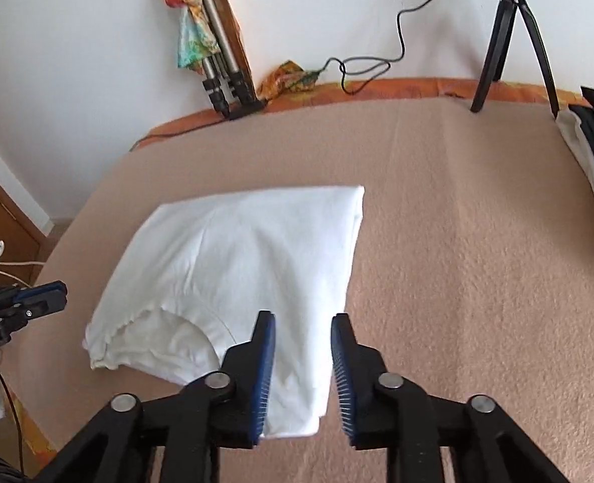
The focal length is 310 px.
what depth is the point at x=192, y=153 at 17.8 inches
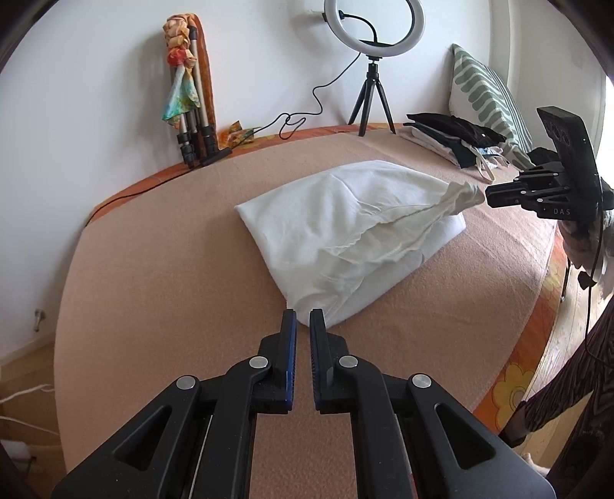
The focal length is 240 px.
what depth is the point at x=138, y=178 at 16.7 inches
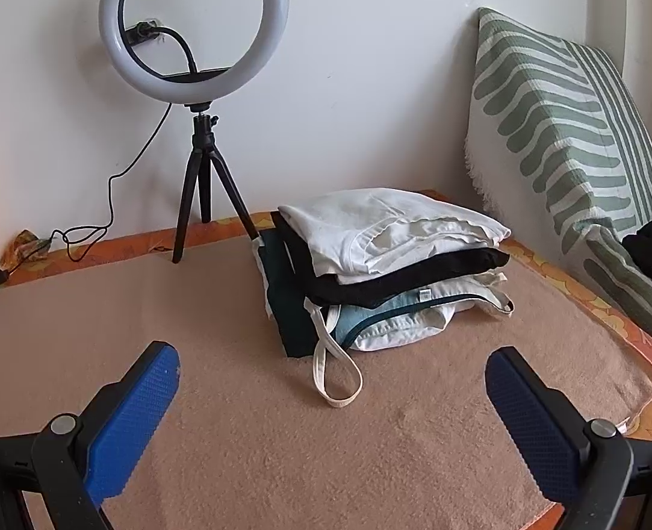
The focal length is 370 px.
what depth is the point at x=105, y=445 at 2.6 inches
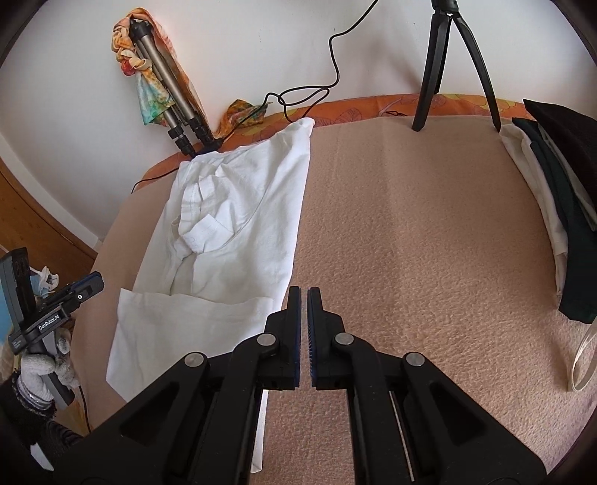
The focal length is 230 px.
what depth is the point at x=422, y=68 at 10.0 inches
